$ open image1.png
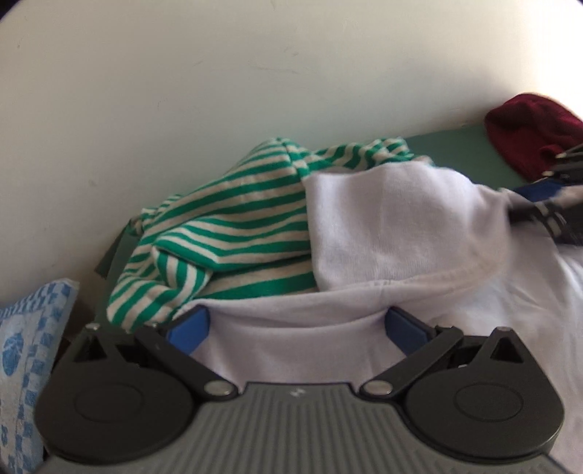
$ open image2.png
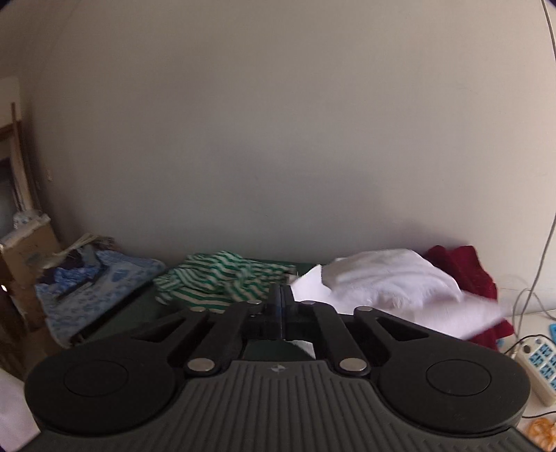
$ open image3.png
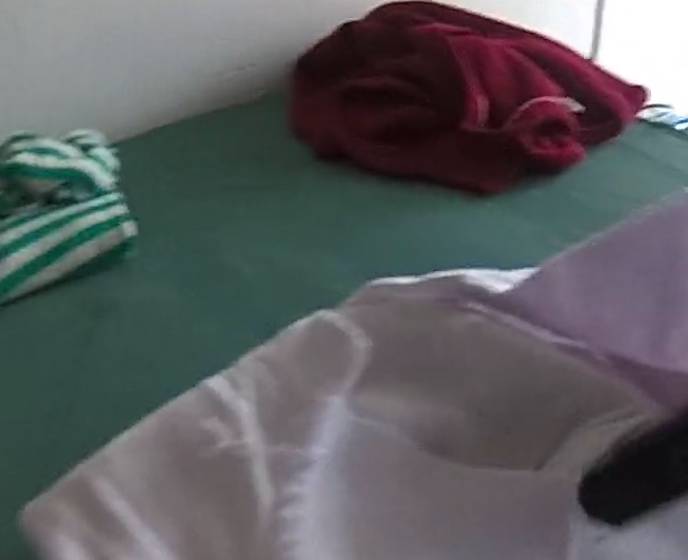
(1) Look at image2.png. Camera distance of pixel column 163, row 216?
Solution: 81.8 centimetres.
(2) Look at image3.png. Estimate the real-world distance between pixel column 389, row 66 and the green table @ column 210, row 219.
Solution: 22.4 centimetres.
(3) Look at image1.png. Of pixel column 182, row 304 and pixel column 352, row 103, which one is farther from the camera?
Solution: Pixel column 352, row 103.
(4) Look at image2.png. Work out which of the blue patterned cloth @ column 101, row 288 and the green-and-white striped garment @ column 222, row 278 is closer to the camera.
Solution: The green-and-white striped garment.
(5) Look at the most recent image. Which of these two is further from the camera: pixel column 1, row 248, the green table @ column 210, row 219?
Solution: The green table @ column 210, row 219.
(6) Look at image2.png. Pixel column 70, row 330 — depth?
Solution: 51.7 centimetres.
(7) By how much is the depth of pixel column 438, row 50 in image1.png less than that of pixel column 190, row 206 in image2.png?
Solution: 45.5 centimetres.
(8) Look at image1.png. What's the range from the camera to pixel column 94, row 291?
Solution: 40.0 centimetres.
